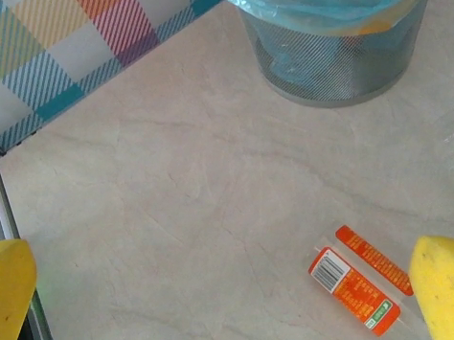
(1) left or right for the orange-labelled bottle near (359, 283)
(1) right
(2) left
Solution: (1) right
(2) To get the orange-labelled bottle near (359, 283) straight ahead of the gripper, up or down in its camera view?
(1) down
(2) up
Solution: (1) down
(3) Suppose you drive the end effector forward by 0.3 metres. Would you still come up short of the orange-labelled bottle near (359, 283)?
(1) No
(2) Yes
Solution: (1) No
